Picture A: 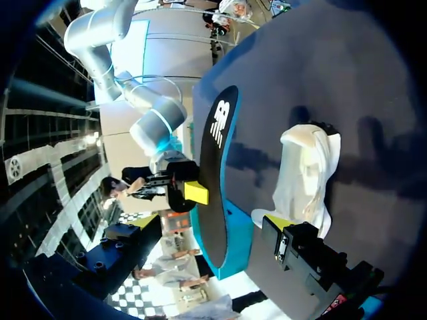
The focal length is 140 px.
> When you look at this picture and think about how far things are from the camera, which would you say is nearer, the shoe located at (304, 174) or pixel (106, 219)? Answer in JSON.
{"value": "shoe located at (304, 174)"}
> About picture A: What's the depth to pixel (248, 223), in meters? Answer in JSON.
{"value_m": 0.438}
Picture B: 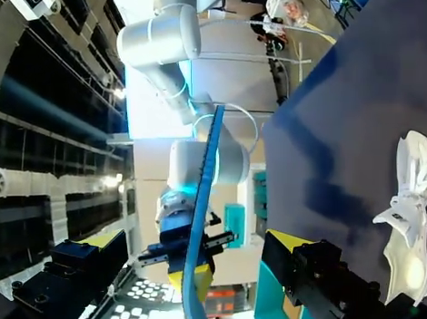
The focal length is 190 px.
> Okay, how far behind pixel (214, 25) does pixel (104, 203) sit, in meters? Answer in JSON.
{"value_m": 2.943}
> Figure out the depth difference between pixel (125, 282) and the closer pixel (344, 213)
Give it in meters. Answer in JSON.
{"value_m": 5.144}
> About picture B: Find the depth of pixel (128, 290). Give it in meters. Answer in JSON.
{"value_m": 5.255}
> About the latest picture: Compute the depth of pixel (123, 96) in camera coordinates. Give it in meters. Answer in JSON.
{"value_m": 5.897}
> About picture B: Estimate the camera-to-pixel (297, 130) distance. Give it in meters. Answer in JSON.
{"value_m": 0.679}
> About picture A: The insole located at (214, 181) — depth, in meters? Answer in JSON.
{"value_m": 0.158}
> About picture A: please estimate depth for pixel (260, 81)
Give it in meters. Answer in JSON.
{"value_m": 0.341}
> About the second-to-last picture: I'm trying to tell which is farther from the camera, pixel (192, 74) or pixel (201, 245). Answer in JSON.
{"value": "pixel (192, 74)"}
